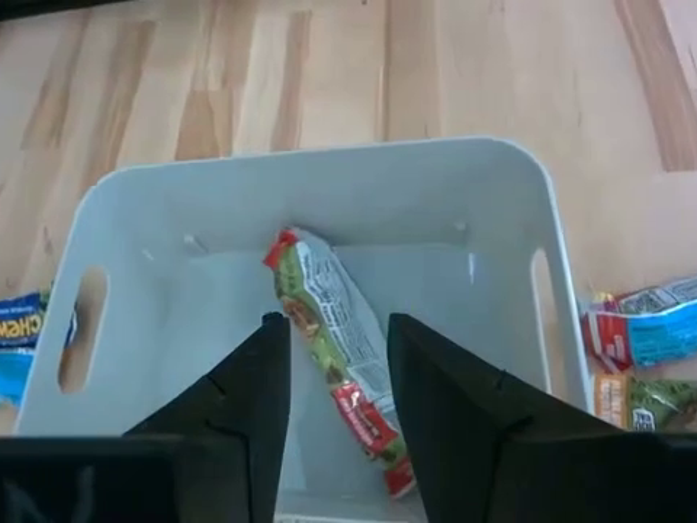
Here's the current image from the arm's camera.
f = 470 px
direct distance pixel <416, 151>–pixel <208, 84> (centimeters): 20.8
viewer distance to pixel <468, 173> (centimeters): 19.9
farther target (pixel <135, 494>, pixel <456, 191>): pixel <456, 191>
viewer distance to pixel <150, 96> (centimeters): 33.5
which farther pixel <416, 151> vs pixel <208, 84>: pixel <208, 84>
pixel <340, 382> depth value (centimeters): 20.8
